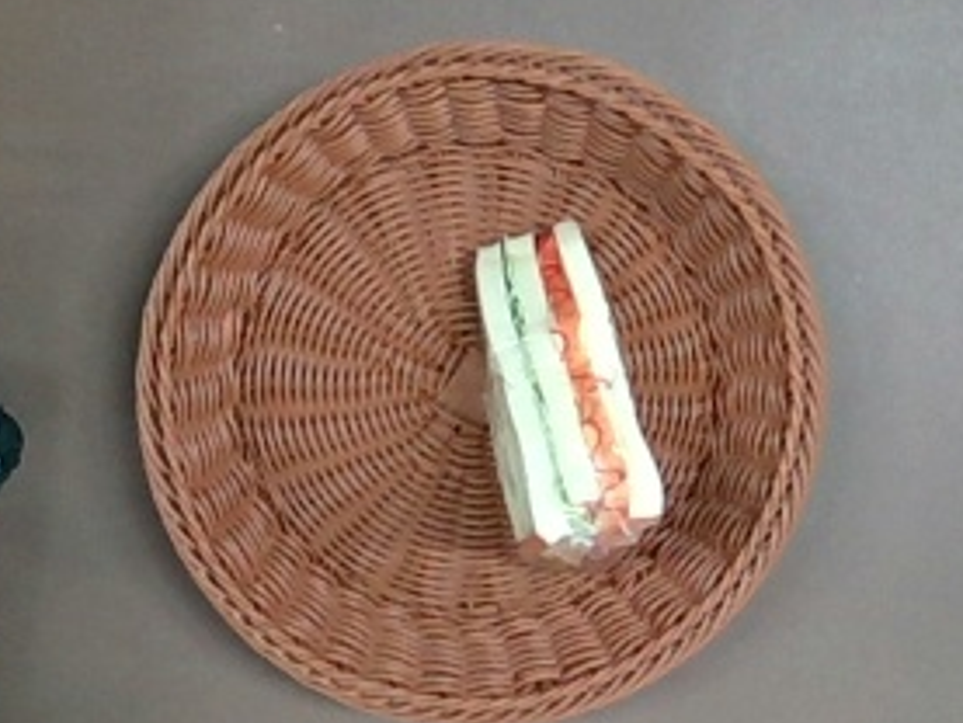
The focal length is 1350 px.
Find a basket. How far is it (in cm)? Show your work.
Pixel: (311, 377)
Opposite edges: (140, 385), (822, 385)
Size in pixels = 822 - 140 = 682 px
Actual size ≈ 29.0 cm
Depth = focal length · actual size / size in pixels = 1350 · 29.0 / 682 = 57.4 cm
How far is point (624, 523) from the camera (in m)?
0.514
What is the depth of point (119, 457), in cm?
63.5
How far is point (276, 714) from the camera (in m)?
0.659
